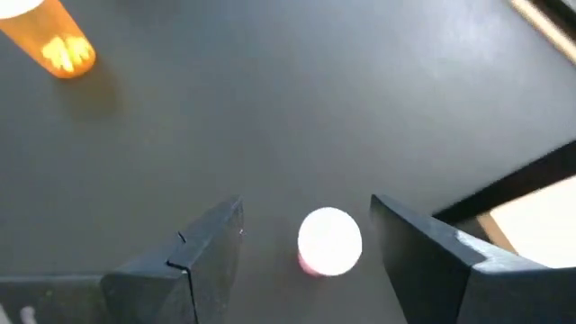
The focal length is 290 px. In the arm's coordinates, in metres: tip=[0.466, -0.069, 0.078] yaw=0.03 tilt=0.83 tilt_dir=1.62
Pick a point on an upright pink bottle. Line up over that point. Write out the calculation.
Upright pink bottle: at (330, 242)
Going straight down, the gripper lands at: (312, 224)
Gap right in the picture ≈ 0.008 m
Gap up in the picture ≈ -0.007 m
Picture right, in the arm's axes = (cos(yaw), sin(yaw)) = (cos(0.03), sin(0.03)) = (1.000, 0.030)
Picture up, in the arm's axes = (-sin(yaw), cos(yaw)) = (-0.030, 1.000)
Move = gap right * picture right + gap up * picture up = 0.008 * (1.000, 0.030) + (-0.007) * (-0.030, 1.000) = (0.008, -0.007) m
Goal = tip + move = (0.466, -0.069) + (0.008, -0.007) = (0.474, -0.076) m
Length of the move = sqrt(0.008^2 + (-0.007)^2) = 0.011 m
Already lined up (within 0.02 m)? 0.011 < 0.02, so yes
